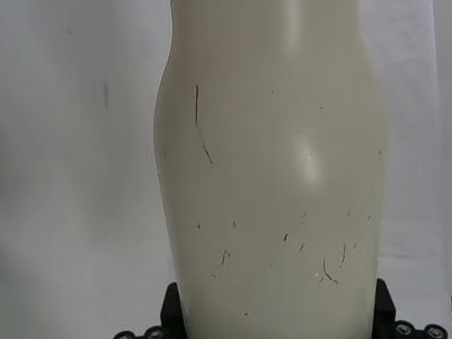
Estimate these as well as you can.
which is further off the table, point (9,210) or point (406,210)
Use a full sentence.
Of point (9,210) and point (406,210), point (406,210) is higher.
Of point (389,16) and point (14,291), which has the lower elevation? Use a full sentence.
The one that's lower is point (14,291).
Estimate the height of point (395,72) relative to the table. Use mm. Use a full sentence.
Point (395,72) is 250 mm above the table.
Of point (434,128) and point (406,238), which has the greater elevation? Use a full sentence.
The one that's higher is point (434,128).
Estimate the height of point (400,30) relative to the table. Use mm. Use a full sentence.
Measured up from the table, point (400,30) is at 259 mm.
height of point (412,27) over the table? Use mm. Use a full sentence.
Measured up from the table, point (412,27) is at 273 mm.
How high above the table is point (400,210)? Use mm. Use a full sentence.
Measured up from the table, point (400,210) is at 248 mm.
